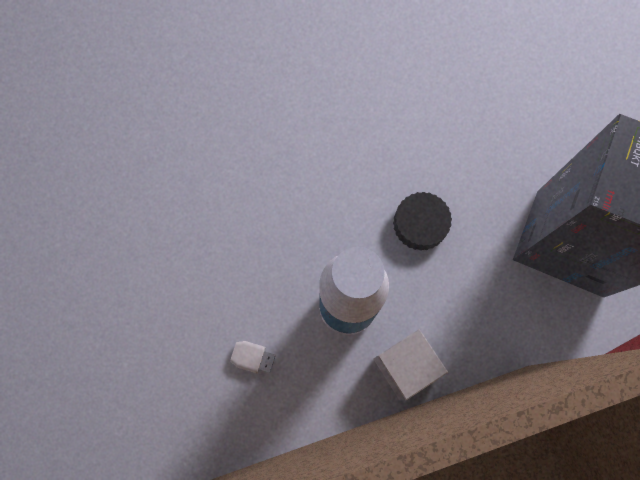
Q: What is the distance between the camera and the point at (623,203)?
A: The camera's distance to the point at (623,203) comes out to 329 mm.
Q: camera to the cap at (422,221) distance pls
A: The z-distance from the camera to the cap at (422,221) is 453 mm.
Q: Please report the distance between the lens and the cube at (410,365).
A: The range from the camera to the cube at (410,365) is 403 mm.
